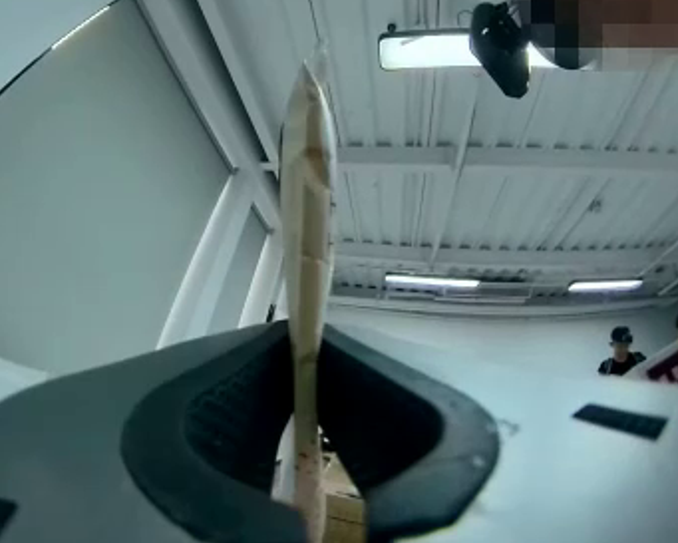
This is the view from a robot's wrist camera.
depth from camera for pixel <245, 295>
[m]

2.89 m or so.

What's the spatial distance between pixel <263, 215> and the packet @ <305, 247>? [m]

About 2.91 m apart.

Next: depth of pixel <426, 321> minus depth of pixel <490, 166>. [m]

That's about 2.82 m.

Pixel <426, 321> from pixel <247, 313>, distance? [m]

Around 3.01 m.

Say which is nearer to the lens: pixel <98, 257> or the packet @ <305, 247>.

The packet @ <305, 247> is in front.

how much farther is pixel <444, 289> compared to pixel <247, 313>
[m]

That's about 1.57 m.

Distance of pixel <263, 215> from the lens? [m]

It's 2.86 m away.

